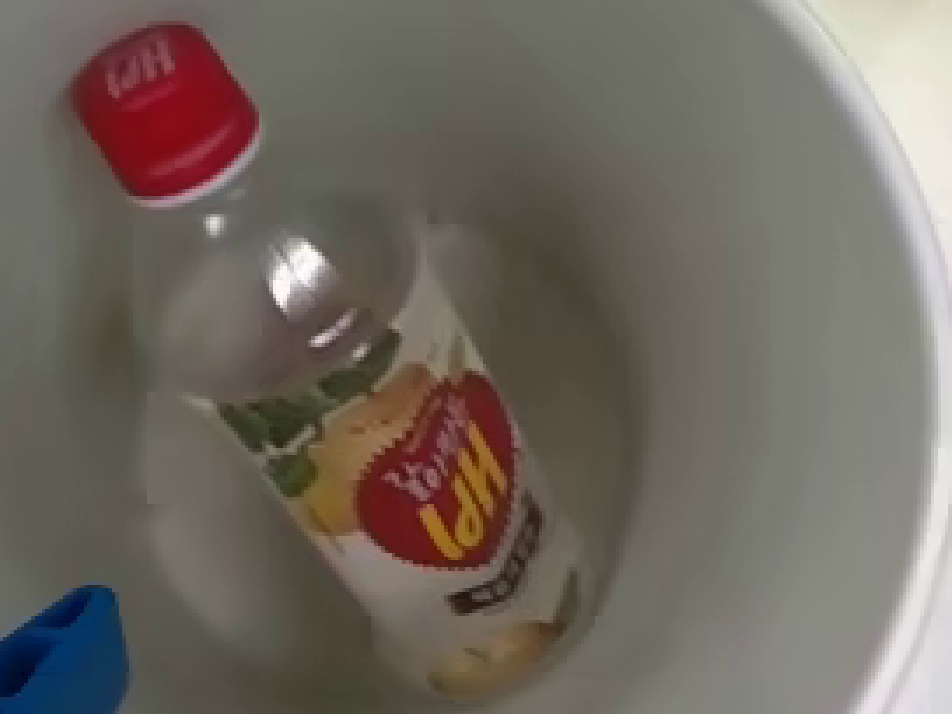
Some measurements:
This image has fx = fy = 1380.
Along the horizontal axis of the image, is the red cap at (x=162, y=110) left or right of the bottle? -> left
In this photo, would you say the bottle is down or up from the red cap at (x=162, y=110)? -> down
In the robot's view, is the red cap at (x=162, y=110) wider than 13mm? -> yes
